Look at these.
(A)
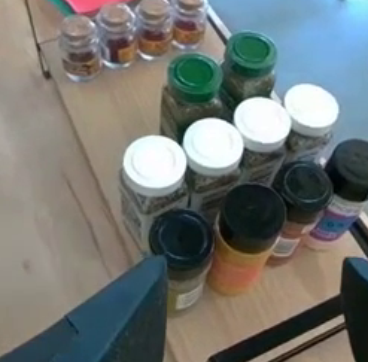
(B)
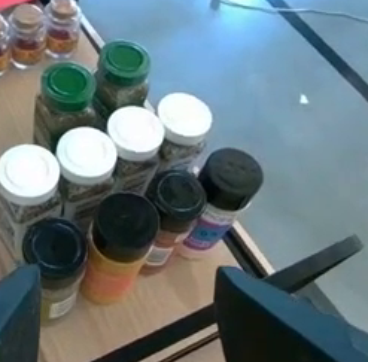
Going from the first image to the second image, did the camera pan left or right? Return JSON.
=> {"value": "right"}
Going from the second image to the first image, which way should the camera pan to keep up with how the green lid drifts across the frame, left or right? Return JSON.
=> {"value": "right"}
